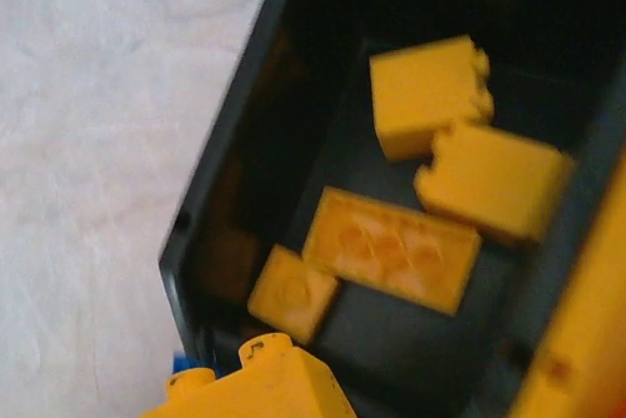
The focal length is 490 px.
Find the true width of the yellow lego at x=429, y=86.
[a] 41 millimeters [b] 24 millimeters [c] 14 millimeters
[a]

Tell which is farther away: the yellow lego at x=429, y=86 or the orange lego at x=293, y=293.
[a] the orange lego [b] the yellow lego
[a]

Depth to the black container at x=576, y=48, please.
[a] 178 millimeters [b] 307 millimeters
[a]

